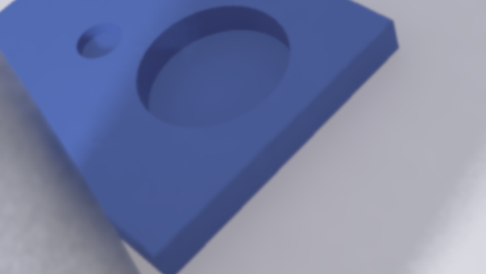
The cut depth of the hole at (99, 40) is 0.4 cm.
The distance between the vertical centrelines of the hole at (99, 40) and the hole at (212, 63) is 3.7 cm.
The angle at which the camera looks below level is 50°.
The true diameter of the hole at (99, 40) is 1.3 cm.
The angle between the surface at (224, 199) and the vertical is 1°.
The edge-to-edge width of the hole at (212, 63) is 4.2 cm.
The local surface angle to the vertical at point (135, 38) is 90°.
